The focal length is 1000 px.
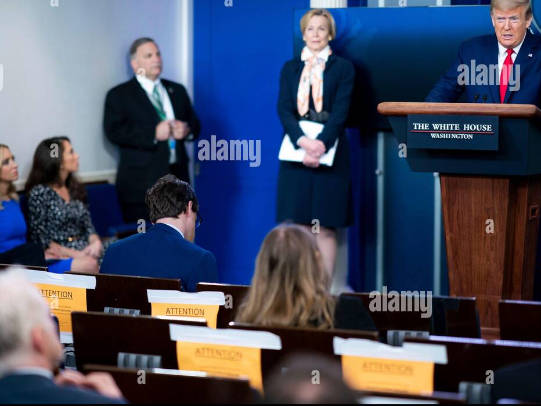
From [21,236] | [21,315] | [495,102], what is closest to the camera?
[21,315]

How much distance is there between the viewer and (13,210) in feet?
19.5

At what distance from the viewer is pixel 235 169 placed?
8.33 metres

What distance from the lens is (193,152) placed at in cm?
843

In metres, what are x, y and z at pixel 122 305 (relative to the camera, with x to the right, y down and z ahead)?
(-0.54, 0.37, 3.63)

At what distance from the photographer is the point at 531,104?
472 centimetres

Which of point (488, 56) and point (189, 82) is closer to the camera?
point (488, 56)

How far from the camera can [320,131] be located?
6732mm

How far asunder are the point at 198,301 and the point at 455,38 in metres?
3.57

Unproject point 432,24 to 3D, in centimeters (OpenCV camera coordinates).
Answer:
(104, -114, 644)

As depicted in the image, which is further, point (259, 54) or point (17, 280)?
point (259, 54)

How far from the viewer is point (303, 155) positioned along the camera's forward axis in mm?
6732

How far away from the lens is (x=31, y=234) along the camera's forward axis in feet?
20.5

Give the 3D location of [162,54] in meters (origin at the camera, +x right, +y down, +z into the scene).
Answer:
(-0.89, -1.22, 8.19)

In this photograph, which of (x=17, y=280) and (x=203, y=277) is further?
(x=203, y=277)

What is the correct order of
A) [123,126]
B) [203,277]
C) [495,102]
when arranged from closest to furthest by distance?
[203,277], [495,102], [123,126]

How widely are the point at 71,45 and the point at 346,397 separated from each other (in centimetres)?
569

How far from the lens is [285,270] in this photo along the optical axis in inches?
116

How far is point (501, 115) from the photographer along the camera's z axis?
4.19 metres

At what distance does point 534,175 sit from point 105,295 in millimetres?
2022

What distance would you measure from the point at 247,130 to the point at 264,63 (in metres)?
0.57

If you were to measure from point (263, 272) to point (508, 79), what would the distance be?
2.58m

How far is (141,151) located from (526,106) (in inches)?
152
